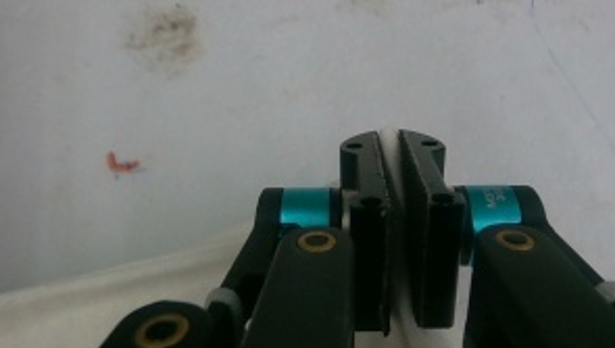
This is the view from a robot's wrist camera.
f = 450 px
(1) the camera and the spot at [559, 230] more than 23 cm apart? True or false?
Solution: false
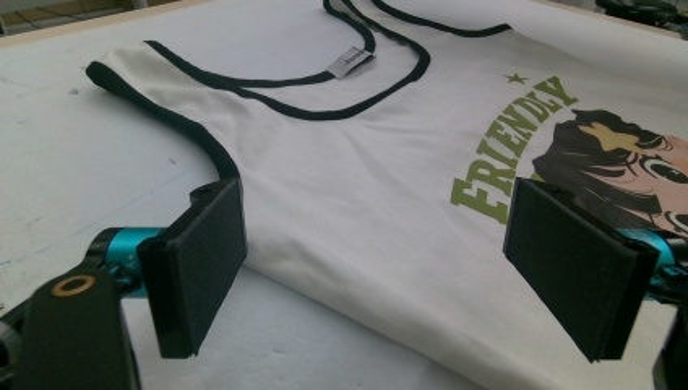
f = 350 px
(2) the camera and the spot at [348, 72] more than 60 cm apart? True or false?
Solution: false
